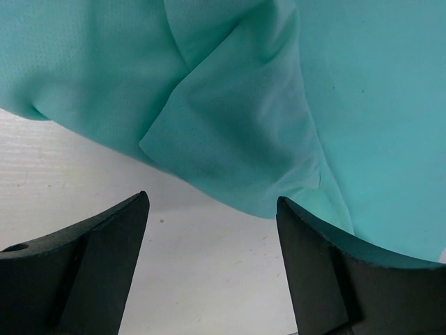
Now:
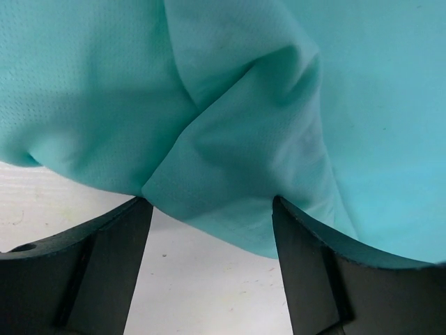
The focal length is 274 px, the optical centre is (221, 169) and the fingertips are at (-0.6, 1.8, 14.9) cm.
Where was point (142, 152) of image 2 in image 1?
[139, 106]
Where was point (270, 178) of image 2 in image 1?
[258, 129]
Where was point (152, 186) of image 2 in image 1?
[149, 139]
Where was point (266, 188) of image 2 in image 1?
[255, 139]
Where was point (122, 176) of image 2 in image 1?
[120, 129]
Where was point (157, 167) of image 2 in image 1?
[154, 122]
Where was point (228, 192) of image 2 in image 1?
[219, 147]
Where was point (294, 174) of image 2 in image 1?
[280, 129]
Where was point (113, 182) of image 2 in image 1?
[112, 135]
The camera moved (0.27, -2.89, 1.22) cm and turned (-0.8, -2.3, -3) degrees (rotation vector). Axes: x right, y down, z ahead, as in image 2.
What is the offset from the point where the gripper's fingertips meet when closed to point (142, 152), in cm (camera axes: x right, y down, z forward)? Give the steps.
Same point in image 1: (139, 106)
Lens distortion: small
With the camera's turn undone = (139, 106) rotated by (0.8, 2.3, 3) degrees = (154, 99)
Disparity in y = 99 − 152 = -53 px
Pixels from centre = 99 − 169 = -70 px
Depth = (focal length × move down − pixels from centre × move ahead) ÷ disparity = (274 × (-2.89) − (-70) × 1.22) ÷ (-53) = (-791.86 − (-85.4)) ÷ (-53) = -706.46 ÷ (-53) = 13.3 cm
Right of the camera = (x − centre x) × depth ÷ focal length = (142 − 221) × 13.3 ÷ 274 = -3.8 cm
Down from the camera = (y − centre y) × depth ÷ focal length = (152 − 169) × 13.3 ÷ 274 = -0.8 cm
Offset = (right, down, depth) − fingertips = (-3.8, -0.8, 13.3) − (-0.6, 1.8, 14.9) = (-3.2, -2.6, -1.6) cm
Would the fingertips close on that exact spot? no
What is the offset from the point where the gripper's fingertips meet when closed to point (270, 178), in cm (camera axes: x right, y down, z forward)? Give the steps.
Same point in image 1: (258, 129)
Lens distortion: small
With the camera's turn undone = (258, 129) rotated by (0.8, 2.3, 3) degrees = (272, 127)
Disparity in y = 127 − 178 = -51 px
Pixels from centre = 127 − 169 = -42 px
Depth = (focal length × move down − pixels from centre × move ahead) ÷ disparity = (274 × (-2.89) − (-42) × 1.22) ÷ (-51) = (-791.86 − (-51.24)) ÷ (-51) = -740.62 ÷ (-51) = 14.5 cm
Right of the camera = (x − centre x) × depth ÷ focal length = (270 − 221) × 14.5 ÷ 274 = 2.6 cm
Down from the camera = (y − centre y) × depth ÷ focal length = (178 − 169) × 14.5 ÷ 274 = 0.5 cm
Offset = (right, down, depth) − fingertips = (2.6, 0.5, 14.5) − (-0.6, 1.8, 14.9) = (3.2, -1.3, -0.4) cm
Would the fingertips close on that exact spot? maybe
